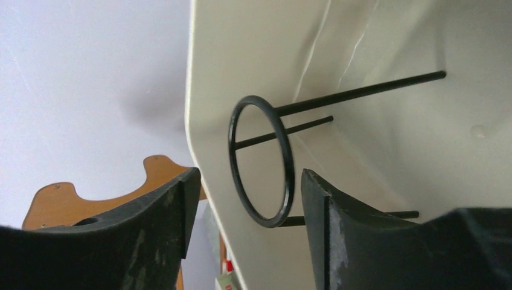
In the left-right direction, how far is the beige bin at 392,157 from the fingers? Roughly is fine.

Right 12 centimetres

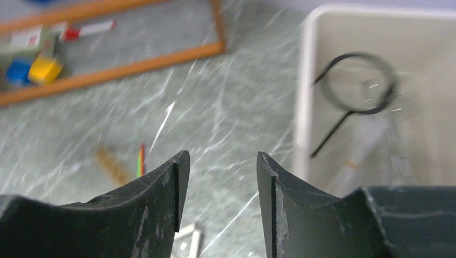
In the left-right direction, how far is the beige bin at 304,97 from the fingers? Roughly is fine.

Right 8 centimetres

